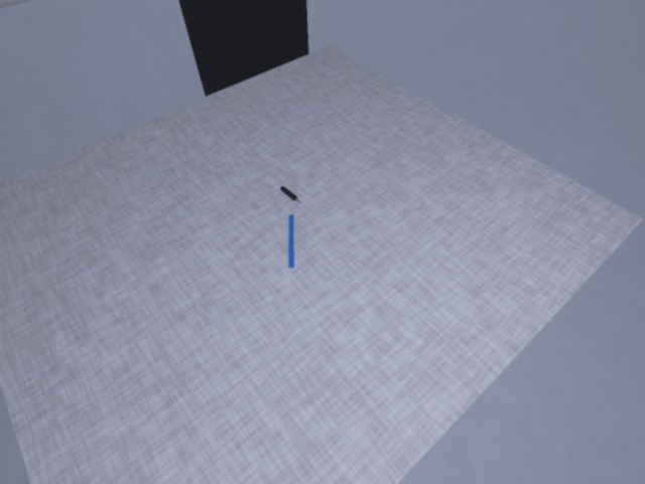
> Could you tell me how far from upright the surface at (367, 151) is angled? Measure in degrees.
90°
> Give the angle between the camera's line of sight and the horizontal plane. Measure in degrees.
52°
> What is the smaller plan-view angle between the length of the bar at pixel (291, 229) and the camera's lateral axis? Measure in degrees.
87°
